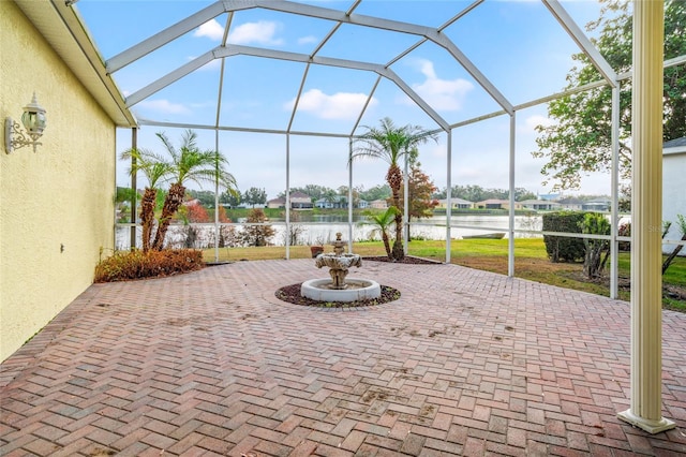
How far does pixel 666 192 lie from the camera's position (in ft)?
21.8

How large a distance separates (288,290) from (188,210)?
4.65 meters

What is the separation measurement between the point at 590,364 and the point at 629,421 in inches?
43.6

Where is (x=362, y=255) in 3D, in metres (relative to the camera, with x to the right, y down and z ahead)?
(0.62, 0.86, 12.20)

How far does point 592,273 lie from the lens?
885 centimetres

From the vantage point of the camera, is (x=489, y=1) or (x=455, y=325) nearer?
(x=455, y=325)

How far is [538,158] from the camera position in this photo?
8.84m

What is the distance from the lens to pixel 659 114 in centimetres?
250

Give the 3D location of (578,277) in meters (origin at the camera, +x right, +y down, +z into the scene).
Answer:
(5.56, 1.15, 9.15)

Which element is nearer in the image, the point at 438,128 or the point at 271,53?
the point at 271,53

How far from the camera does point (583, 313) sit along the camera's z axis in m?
5.46

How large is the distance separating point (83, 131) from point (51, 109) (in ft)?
5.36

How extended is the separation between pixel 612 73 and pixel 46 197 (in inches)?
330

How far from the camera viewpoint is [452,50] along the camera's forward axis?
7910 millimetres

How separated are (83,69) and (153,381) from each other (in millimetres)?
4854

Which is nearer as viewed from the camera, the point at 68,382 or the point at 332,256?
the point at 68,382

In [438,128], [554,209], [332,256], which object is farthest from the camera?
[438,128]

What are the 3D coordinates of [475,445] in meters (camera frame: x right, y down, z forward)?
(0.80, 1.32, 2.35)

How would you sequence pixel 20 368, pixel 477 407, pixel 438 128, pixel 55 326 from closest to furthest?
pixel 477 407
pixel 20 368
pixel 55 326
pixel 438 128

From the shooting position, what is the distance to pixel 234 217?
1073 centimetres

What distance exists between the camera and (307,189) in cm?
1151

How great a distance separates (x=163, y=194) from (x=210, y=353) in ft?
21.3

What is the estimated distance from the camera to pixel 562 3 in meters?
5.82
